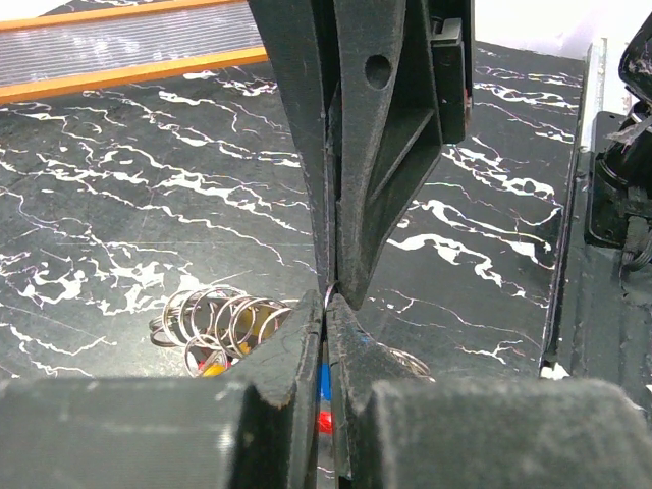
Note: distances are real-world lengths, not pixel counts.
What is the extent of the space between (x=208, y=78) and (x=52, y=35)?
21.9cm

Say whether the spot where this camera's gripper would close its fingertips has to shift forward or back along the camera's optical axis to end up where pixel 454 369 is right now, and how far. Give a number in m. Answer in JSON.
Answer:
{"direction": "forward", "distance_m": 0.129}

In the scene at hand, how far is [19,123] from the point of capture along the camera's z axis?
443 millimetres

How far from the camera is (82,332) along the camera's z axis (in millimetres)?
291

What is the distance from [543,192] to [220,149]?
0.30 meters

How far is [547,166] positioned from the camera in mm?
412

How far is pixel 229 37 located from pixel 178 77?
0.10 metres

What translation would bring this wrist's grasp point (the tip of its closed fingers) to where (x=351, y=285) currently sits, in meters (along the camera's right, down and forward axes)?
(0.009, -0.005, 0.002)

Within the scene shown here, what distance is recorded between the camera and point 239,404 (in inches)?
1.39

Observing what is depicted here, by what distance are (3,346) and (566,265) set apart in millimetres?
401

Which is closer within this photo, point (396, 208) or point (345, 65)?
point (345, 65)

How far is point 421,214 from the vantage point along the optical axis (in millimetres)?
368

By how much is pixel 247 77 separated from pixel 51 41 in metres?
0.25

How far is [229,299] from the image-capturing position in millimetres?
307

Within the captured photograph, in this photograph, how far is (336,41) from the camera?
0.443ft

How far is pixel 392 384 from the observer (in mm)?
34

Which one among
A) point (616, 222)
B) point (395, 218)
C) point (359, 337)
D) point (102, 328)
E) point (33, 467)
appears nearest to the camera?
point (33, 467)

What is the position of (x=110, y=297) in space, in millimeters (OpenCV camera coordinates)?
(-151, 38, 309)

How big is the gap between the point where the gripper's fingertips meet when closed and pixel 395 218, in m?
0.04

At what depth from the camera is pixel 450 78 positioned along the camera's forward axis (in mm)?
156

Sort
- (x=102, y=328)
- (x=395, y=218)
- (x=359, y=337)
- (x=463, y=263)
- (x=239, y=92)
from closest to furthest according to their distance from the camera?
(x=359, y=337), (x=395, y=218), (x=102, y=328), (x=463, y=263), (x=239, y=92)

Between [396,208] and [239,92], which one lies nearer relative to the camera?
[396,208]

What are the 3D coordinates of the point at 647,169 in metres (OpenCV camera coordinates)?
(0.267, -0.062, 0.359)

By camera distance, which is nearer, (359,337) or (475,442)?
(475,442)

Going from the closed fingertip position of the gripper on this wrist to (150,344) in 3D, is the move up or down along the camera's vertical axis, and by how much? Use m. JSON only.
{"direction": "down", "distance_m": 0.046}

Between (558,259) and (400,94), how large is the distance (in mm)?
246

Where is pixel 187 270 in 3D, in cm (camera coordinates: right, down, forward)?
(-10.2, 1.9, 32.6)
